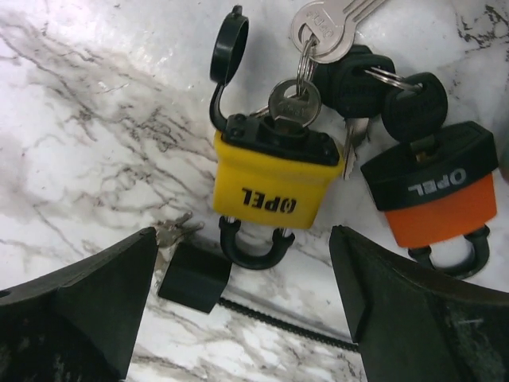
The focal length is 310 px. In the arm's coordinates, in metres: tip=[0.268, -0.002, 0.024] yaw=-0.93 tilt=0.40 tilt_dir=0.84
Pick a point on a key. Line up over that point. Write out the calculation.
Key: at (301, 111)
Going straight down, the gripper lands at: (246, 228)
Gap right in the image ≈ 0.024 m
Gap up in the image ≈ 0.059 m
Image right, in the arm's axes = (cos(yaw), sin(yaw)) = (cos(-0.93), sin(-0.93)) = (0.598, -0.802)
Image up, in the arm's axes = (-sin(yaw), cos(yaw)) = (0.802, 0.598)
Move = gap right · image right + gap up · image up = 0.024 · (0.598, -0.802) + 0.059 · (0.802, 0.598) = (0.062, 0.016) m
New position = tip + move = (0.268, -0.002) + (0.062, 0.016) = (0.330, 0.014) m
Distance to move = √(0.062² + 0.016²) = 0.064 m
Lined up to begin with (within 0.02 m)? 0.064 ≥ 0.02, so no
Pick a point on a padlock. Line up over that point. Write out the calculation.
Padlock: at (433, 195)
Going straight down, the gripper lands at: (246, 228)
Gap right in the image ≈ 0.075 m
Gap up in the image ≈ 0.030 m
Image right, in the arm's axes = (cos(yaw), sin(yaw)) = (cos(-0.93), sin(-0.93)) = (0.598, -0.802)
Image up, in the arm's axes = (-sin(yaw), cos(yaw)) = (0.802, 0.598)
Move = gap right · image right + gap up · image up = 0.075 · (0.598, -0.802) + 0.030 · (0.802, 0.598) = (0.069, -0.042) m
New position = tip + move = (0.268, -0.002) + (0.069, -0.042) = (0.337, -0.044) m
Distance to move = √(0.069² + (-0.042)²) = 0.081 m
Lined up to begin with (within 0.02 m)? 0.081 ≥ 0.02, so no
